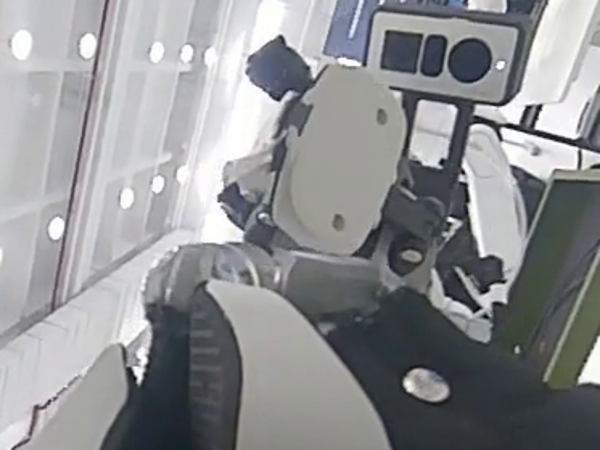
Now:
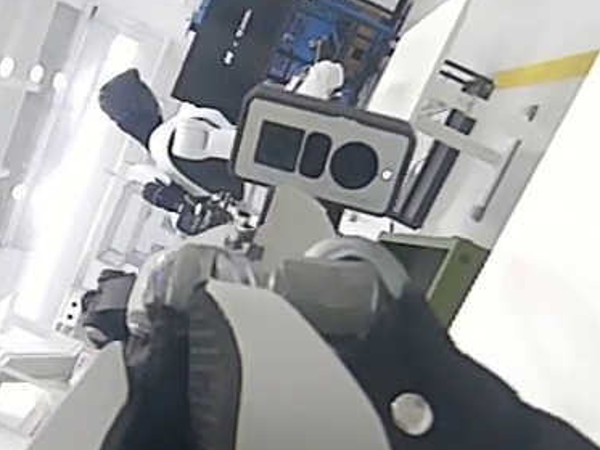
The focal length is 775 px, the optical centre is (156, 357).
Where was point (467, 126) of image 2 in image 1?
out of view
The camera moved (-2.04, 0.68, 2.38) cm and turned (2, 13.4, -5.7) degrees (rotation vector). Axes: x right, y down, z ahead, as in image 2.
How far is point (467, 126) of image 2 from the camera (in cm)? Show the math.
In image 1: out of view, so can't triangulate
Estimated depth ~ 305.3 cm
